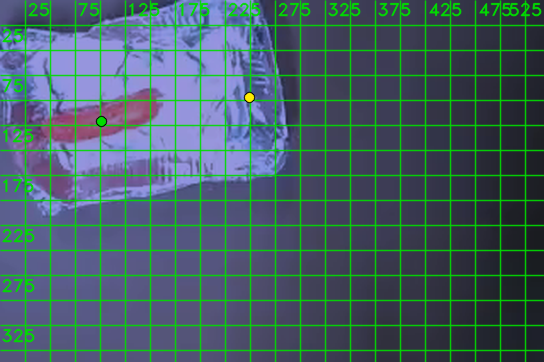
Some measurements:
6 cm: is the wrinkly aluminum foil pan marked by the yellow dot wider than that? yes
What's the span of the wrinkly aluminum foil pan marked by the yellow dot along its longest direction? 22.7 cm
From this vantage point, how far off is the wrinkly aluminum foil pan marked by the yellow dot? 55.4 cm
